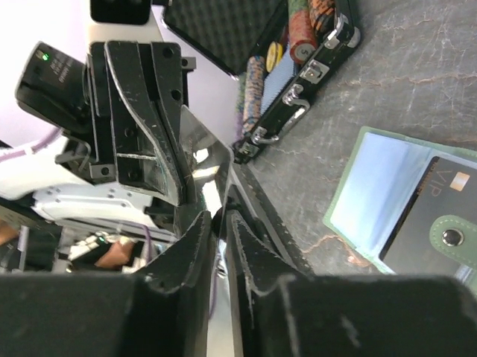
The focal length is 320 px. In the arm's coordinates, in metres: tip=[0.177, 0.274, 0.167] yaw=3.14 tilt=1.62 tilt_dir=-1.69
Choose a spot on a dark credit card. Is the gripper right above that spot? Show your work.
Dark credit card: pixel (459, 191)
Where the gripper would land: (459, 285)
Error right in the picture ≈ 0.036 m
Error up in the picture ≈ 0.044 m
Picture right, in the arm's axes = (cos(yaw), sin(yaw)) = (cos(3.14), sin(3.14)) = (-1.000, 0.002)
Picture up, in the arm's axes = (-sin(yaw), cos(yaw)) = (-0.002, -1.000)
Move = error right · picture right + error up · picture up = 0.036 · (-1.000, 0.002) + 0.044 · (-0.002, -1.000) = (-0.036, -0.044) m
Goal = tip + move = (0.177, 0.274) + (-0.036, -0.044) = (0.141, 0.230) m
Distance to move = √((-0.036)² + (-0.044)²) = 0.057 m
Lined up (within 0.02 m)? 0.057 ≥ 0.02, so no
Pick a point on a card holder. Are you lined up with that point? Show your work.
Card holder: pixel (382, 171)
Where the gripper would land: (459, 285)
Error right in the picture ≈ -0.001 m
Error up in the picture ≈ 0.099 m
Picture right, in the arm's axes = (cos(yaw), sin(yaw)) = (cos(3.14), sin(3.14)) = (-1.000, 0.002)
Picture up, in the arm's axes = (-sin(yaw), cos(yaw)) = (-0.002, -1.000)
Move = error right · picture right + error up · picture up = -0.001 · (-1.000, 0.002) + 0.099 · (-0.002, -1.000) = (0.001, -0.099) m
Goal = tip + move = (0.177, 0.274) + (0.001, -0.099) = (0.178, 0.175) m
Distance to move = √(0.001² + (-0.099)²) = 0.099 m
Lined up (within 0.02 m)? 0.099 ≥ 0.02, so no
